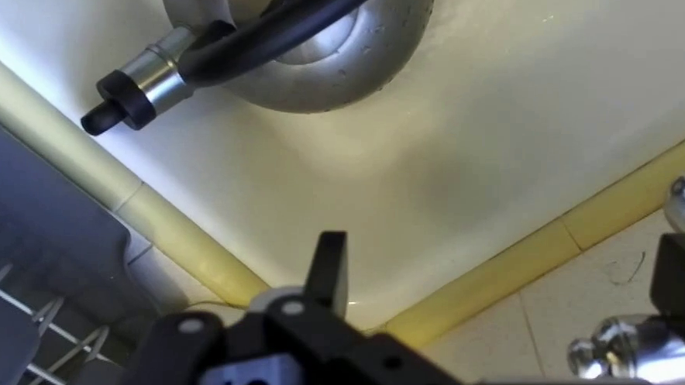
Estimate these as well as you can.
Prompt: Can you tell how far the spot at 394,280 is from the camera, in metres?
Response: Looks like 0.430 metres.

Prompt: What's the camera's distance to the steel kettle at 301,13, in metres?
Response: 0.245 metres from the camera.

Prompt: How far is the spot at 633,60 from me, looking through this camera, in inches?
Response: The camera is 15.4 inches from the spot at 633,60.

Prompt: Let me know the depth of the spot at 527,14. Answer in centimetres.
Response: Around 44.7 centimetres.

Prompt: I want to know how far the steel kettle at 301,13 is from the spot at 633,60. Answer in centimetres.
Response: About 26.9 centimetres apart.

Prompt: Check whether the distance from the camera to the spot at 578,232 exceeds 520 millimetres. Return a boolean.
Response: False

